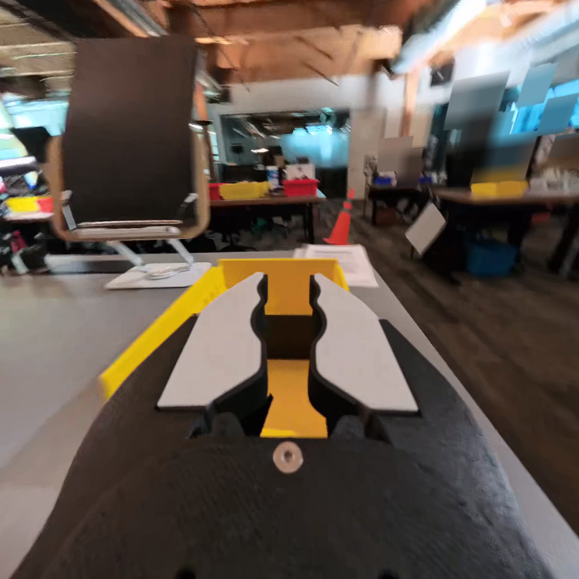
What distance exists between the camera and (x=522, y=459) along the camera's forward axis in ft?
2.900

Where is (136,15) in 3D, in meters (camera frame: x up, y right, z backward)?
(3.281, -1.834, -2.906)

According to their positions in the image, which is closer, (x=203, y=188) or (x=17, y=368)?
(x=17, y=368)

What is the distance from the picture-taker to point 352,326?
0.301 ft

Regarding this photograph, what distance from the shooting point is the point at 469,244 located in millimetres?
2262

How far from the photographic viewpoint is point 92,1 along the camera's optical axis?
299.8cm

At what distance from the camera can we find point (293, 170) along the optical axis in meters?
2.170

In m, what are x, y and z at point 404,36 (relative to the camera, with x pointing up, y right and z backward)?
(4.037, 1.828, -3.869)

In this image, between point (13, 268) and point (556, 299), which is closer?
point (13, 268)

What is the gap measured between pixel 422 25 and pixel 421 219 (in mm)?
3191

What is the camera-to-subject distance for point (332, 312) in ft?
0.324

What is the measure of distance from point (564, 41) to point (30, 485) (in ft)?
26.016

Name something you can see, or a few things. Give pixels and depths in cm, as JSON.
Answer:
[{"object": "yellow bin", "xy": [150, 338], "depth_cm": 24.0}, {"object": "white stand", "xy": [128, 280], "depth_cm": 61.6}, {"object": "orange cone", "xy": [340, 225], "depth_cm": 310.2}]

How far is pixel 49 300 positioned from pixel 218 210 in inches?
63.94

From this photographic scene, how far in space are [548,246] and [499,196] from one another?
201.7 cm

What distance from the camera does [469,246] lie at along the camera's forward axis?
2.251 m

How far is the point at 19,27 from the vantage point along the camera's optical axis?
401.0cm

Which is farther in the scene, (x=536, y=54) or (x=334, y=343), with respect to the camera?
(x=536, y=54)
